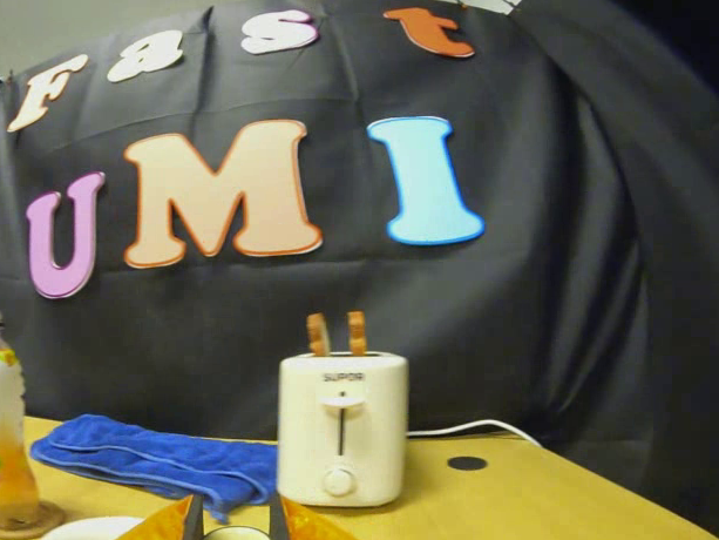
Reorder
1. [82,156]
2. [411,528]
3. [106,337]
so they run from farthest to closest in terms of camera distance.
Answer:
[82,156], [106,337], [411,528]

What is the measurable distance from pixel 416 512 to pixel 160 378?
58.4 centimetres

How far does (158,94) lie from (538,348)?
104.8 cm

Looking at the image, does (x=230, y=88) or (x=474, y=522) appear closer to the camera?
(x=474, y=522)

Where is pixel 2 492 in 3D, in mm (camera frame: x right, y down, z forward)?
(-276, 199, 148)

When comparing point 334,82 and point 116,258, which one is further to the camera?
point 334,82

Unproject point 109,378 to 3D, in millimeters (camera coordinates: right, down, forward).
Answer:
(-524, 254, 641)

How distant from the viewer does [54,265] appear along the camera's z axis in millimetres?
683

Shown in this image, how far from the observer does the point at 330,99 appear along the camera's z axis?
0.782m

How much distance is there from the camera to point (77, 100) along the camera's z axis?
2.605 feet

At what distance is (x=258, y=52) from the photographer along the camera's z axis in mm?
826

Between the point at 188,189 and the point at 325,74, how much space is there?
459mm

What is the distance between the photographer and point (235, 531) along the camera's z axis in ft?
0.332

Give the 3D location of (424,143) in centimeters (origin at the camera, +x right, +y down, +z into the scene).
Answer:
(15.1, -30.0, 75.9)

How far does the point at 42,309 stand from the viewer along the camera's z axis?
2.176 feet

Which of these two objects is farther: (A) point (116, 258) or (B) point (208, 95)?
(B) point (208, 95)

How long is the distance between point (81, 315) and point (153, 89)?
0.680 m

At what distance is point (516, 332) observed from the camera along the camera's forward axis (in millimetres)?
649

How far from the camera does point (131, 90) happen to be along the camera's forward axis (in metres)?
0.781

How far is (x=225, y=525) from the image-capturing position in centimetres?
25.9

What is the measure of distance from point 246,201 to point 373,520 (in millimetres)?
644

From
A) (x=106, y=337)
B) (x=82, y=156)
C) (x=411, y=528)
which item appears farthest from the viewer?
(x=82, y=156)

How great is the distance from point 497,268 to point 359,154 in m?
0.366
